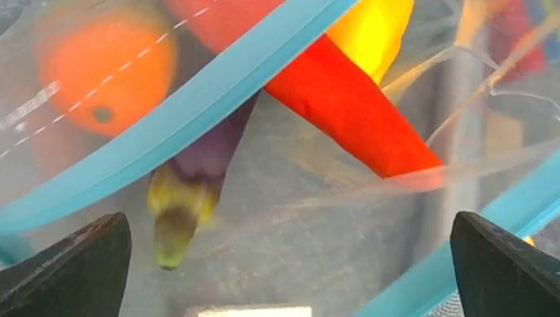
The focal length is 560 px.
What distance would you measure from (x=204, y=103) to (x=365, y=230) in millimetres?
252

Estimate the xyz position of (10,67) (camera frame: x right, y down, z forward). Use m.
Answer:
(-0.140, -0.048, 0.293)

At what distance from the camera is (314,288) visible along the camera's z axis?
33.7 centimetres

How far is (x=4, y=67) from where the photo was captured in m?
0.294

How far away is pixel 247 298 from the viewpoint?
0.322 m

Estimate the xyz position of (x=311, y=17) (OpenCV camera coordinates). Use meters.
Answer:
(0.006, -0.028, 0.110)

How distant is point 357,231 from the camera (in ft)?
1.155

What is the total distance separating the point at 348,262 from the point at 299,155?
2.89 inches

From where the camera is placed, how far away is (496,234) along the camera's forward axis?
12.2 centimetres

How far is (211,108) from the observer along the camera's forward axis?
4.61 inches

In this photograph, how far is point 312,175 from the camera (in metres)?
0.351

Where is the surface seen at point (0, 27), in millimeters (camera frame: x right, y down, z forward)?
(-153, -72, 308)

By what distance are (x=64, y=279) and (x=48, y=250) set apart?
0.012 metres

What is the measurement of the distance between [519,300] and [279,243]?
0.240 meters

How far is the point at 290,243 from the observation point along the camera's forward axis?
34.0cm

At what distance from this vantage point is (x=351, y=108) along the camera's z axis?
21.4 cm
